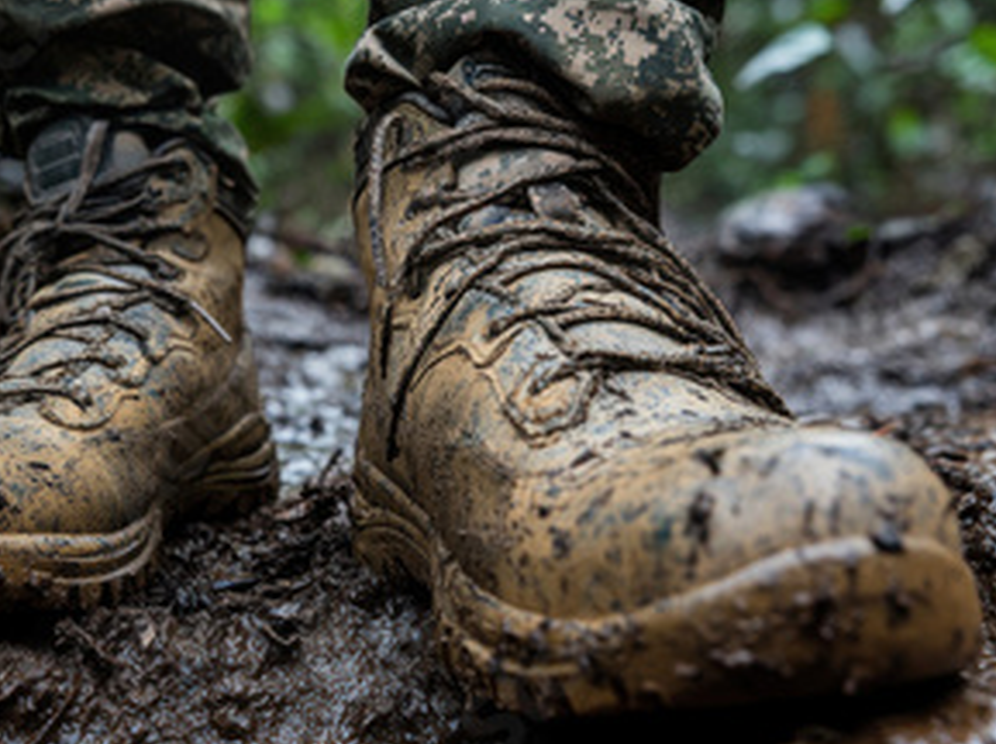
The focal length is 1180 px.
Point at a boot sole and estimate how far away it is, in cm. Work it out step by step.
Pixel: (697, 625)
Opposite edges: (360, 556), (973, 638)
Span in the image = sqrt((973 - 360)^2 + (638 - 556)^2) = 618 px
Physical span: about 16.9 cm
Distance from the camera = focal length * physical span / span in the image = 1180 * 16.9 / 618 = 32.3 cm
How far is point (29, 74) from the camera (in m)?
0.62
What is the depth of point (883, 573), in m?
0.31
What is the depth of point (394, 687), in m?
0.45
